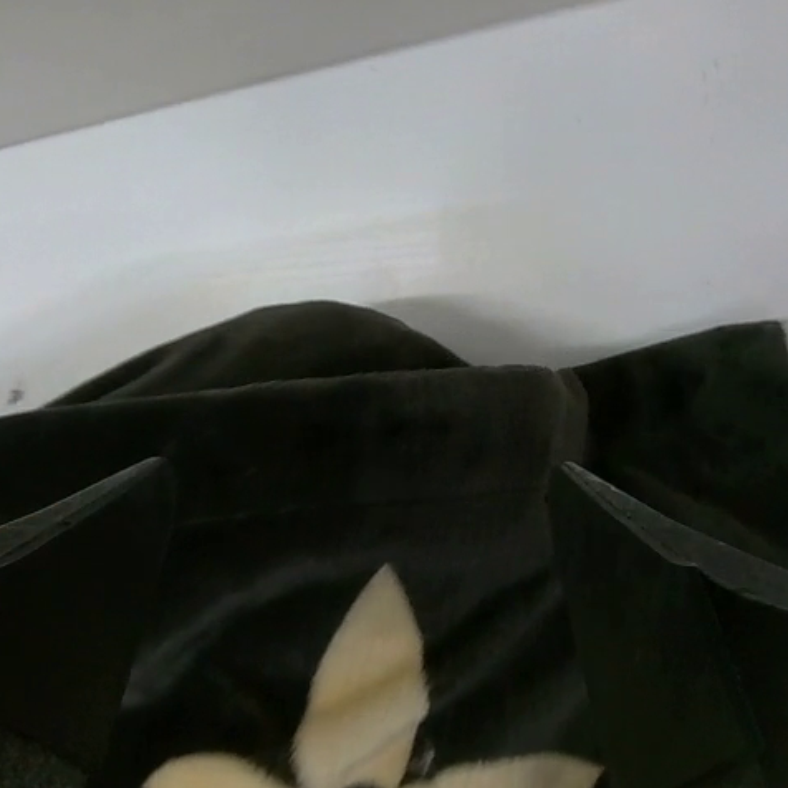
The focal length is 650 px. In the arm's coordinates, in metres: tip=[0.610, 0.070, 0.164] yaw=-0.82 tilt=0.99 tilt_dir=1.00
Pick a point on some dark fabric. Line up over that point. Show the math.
Dark fabric: at (333, 446)
Spot straight below the gripper: (429, 466)
Gap right in the picture ≈ -0.029 m
Gap up in the picture ≈ 0.007 m
Picture right, in the arm's axes = (cos(yaw), sin(yaw)) = (cos(-0.82), sin(-0.82)) = (0.682, -0.731)
Picture up, in the arm's axes = (-sin(yaw), cos(yaw)) = (0.731, 0.682)
Move = gap right · picture right + gap up · picture up = -0.029 · (0.682, -0.731) + 0.007 · (0.731, 0.682) = (-0.015, 0.026) m
Target = tip + move = (0.610, 0.070) + (-0.015, 0.026) = (0.595, 0.096) m
Length of the move = √((-0.015)² + 0.026²) = 0.030 m
Lined up before moving (within 0.02 m)? 0.030 ≥ 0.02, so no
